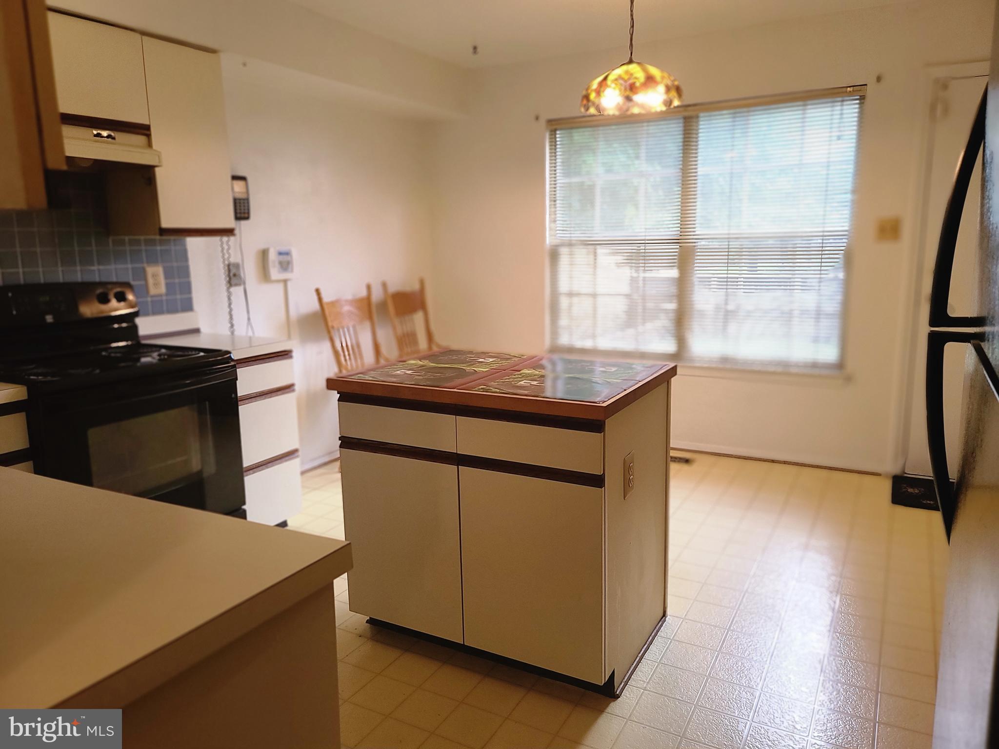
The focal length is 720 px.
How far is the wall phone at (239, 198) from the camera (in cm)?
365.1
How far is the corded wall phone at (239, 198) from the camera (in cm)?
365.1
